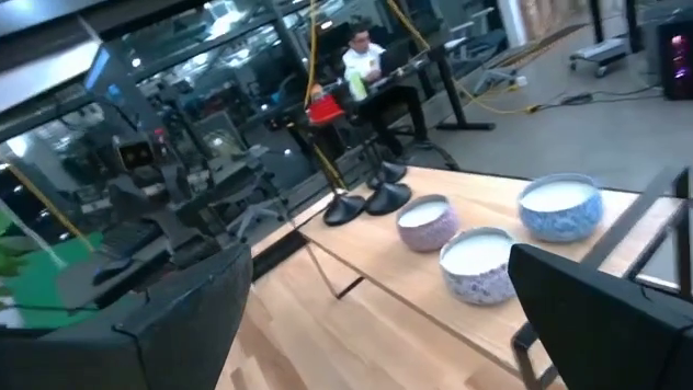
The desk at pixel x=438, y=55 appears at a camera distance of 2.80m.
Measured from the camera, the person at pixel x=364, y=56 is 3.32m away.
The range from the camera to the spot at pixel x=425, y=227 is 0.34m.
